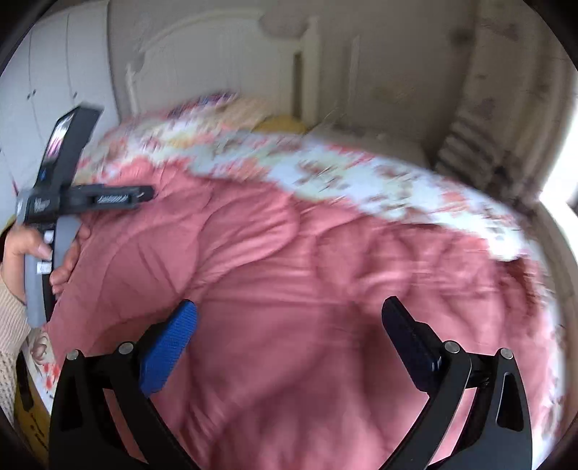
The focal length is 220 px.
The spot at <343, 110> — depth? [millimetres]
943
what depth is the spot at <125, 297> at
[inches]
6.1
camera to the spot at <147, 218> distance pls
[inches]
8.8
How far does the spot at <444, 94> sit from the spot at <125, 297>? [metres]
1.238
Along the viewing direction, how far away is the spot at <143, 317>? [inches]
5.7
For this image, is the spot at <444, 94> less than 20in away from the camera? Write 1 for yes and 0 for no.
0
